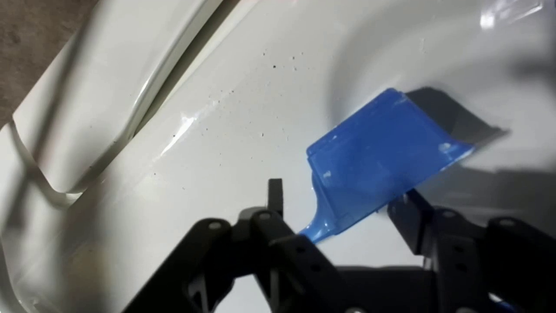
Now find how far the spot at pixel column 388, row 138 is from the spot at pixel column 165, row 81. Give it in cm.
Somewhere around 16.7 cm.
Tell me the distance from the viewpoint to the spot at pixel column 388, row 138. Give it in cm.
Around 15.5 cm.
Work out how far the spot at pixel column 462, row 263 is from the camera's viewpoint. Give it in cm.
Roughly 9.0 cm from the viewpoint.
